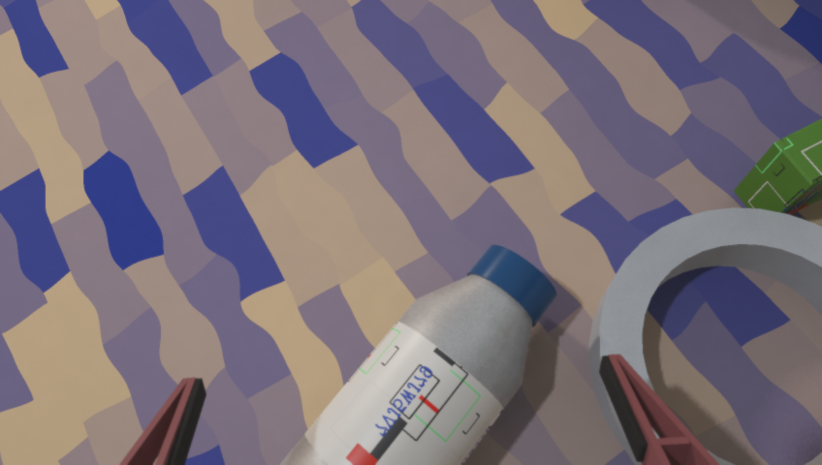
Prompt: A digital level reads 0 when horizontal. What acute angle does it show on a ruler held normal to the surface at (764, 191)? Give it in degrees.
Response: 0

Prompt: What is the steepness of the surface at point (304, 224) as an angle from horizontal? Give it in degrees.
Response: 0

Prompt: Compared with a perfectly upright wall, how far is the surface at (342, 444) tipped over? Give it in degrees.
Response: 72

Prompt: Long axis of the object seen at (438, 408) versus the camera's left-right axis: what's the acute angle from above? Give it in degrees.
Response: 50

